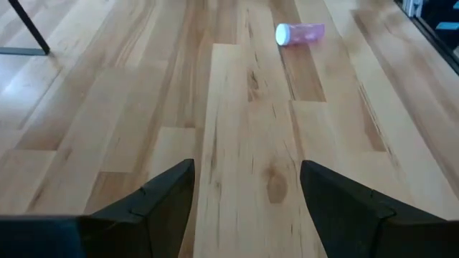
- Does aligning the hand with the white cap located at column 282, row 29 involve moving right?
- Yes.
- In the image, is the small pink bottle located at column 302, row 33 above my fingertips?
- Yes.
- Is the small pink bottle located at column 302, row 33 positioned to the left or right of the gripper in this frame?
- Right.
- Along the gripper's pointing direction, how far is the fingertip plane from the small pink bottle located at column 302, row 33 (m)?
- 0.239 meters.
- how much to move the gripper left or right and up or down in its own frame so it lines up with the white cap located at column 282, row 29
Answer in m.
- 0.057 meters to the right, then 0.077 meters up.
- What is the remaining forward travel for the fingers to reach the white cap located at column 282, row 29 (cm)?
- 23.3 centimeters.
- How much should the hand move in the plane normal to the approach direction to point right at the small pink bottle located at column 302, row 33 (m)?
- 0.084 meters to the right, then 0.073 meters up.
